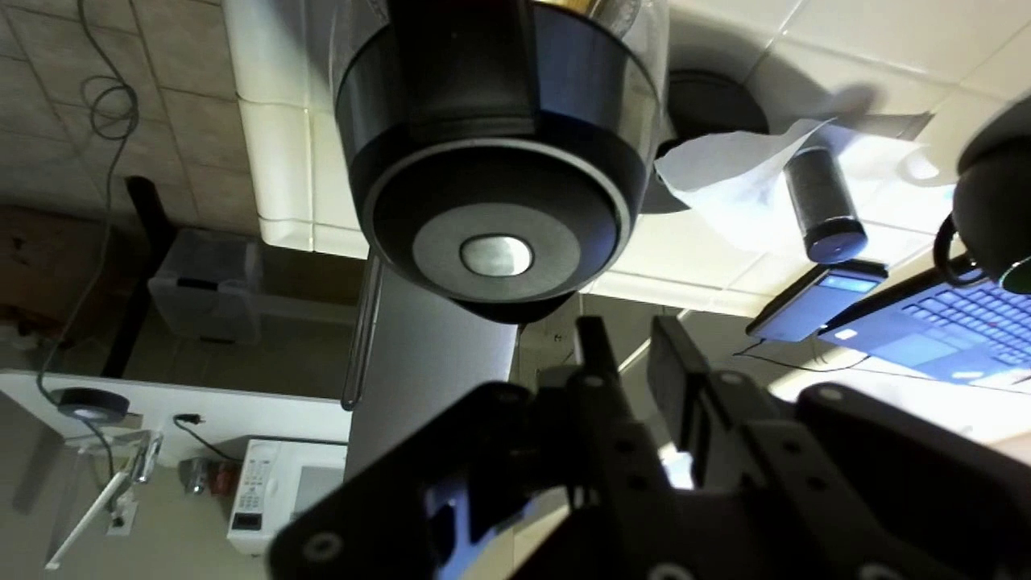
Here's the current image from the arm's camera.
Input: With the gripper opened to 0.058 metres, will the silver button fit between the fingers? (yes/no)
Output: Yes
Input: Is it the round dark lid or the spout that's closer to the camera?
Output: round dark lid
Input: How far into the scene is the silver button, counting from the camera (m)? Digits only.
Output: 0.223
